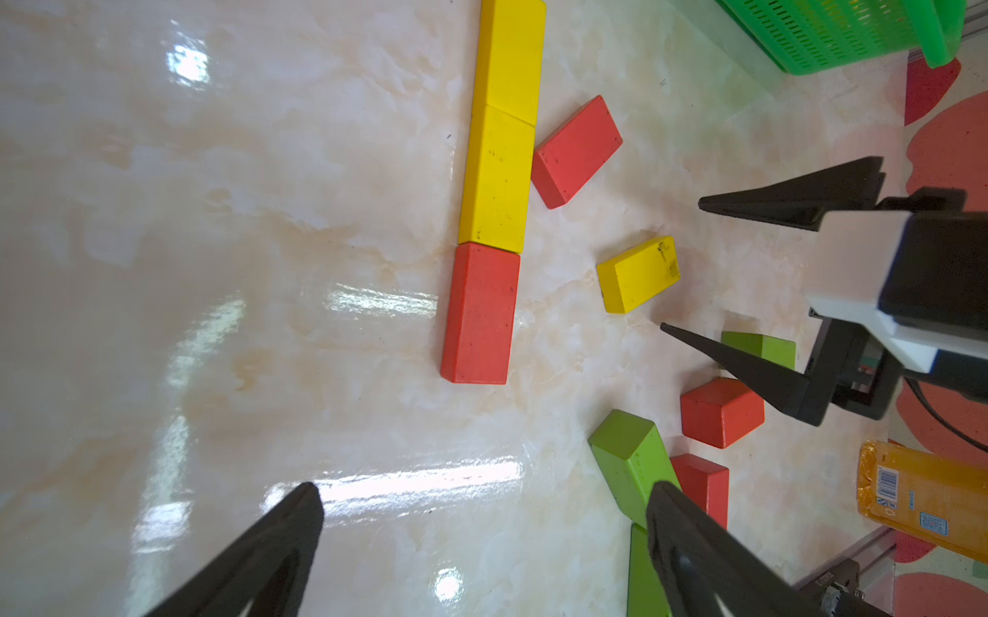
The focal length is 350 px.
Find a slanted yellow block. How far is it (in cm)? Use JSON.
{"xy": [639, 273], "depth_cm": 21.1}
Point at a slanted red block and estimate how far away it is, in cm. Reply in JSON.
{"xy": [722, 410], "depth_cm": 23.3}
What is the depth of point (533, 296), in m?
0.190
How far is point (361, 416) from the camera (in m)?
0.145
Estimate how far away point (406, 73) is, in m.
0.153
